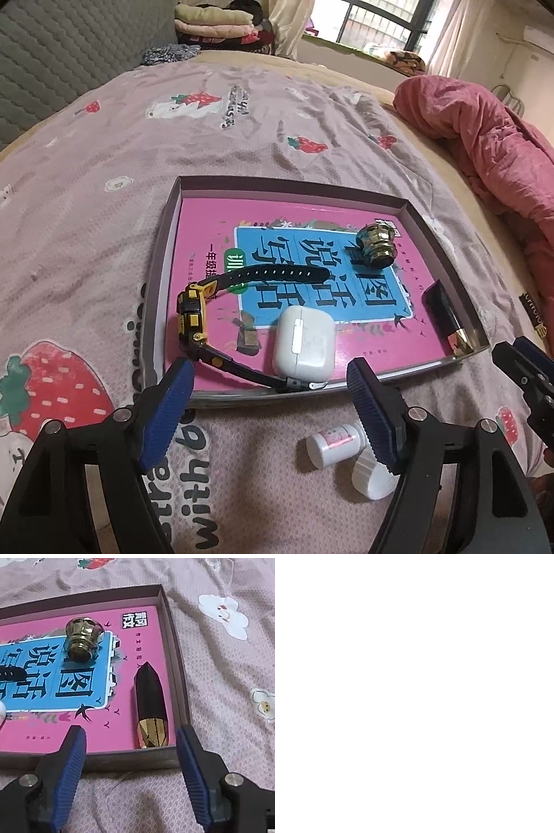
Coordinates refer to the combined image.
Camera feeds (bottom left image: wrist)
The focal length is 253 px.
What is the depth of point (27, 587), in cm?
41.1
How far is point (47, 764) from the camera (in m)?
0.086
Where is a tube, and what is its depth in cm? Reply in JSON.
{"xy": [150, 704], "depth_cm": 19.4}
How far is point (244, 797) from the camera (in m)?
0.066
